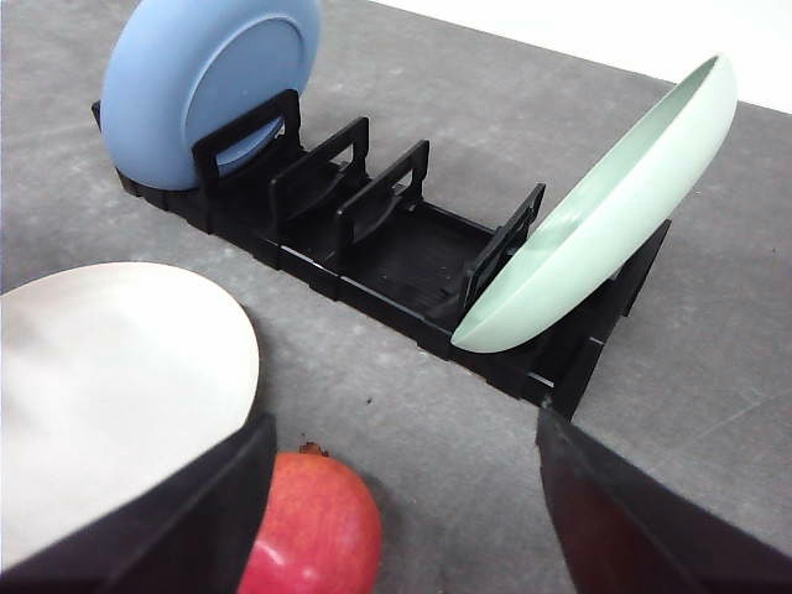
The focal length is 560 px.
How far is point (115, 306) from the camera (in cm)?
37.5
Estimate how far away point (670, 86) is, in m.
0.628
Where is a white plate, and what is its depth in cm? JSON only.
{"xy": [634, 188], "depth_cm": 21.5}
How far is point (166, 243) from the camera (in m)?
0.431
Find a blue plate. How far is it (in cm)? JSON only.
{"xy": [193, 62], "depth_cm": 33.2}
